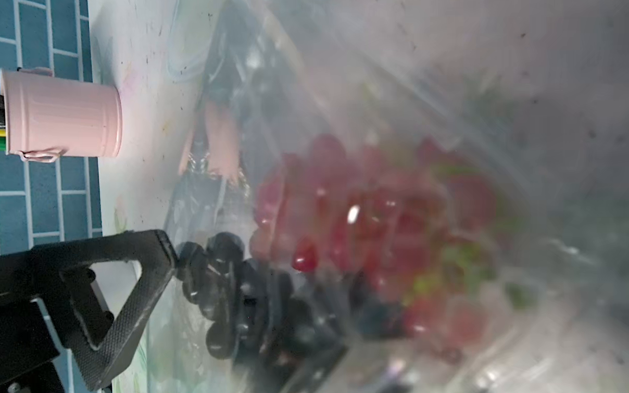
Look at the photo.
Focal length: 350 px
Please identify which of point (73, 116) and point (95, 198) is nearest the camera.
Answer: point (73, 116)
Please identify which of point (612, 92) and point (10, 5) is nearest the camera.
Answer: point (612, 92)
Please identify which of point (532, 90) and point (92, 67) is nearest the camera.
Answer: point (532, 90)
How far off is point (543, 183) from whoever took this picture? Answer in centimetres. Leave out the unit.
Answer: 12.1
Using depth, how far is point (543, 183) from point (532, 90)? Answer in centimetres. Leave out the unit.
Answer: 2.9
